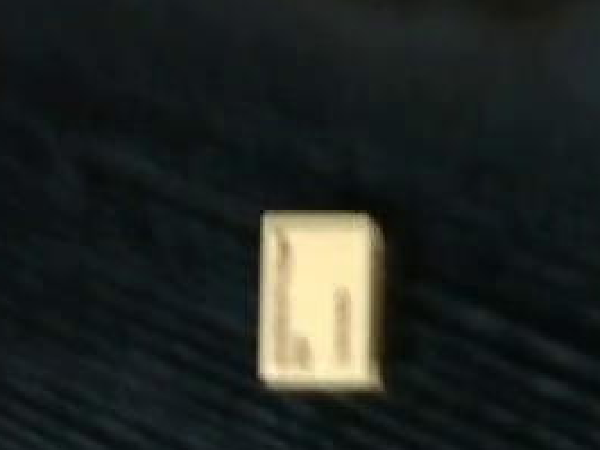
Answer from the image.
what length is the eraser
A rough figure will do.
37 mm
Before I do anything, I need to know how wide the eraser is. A rough figure will do.
25 mm
What's the camera's distance to the eraser? A rough figure will do.
280 mm
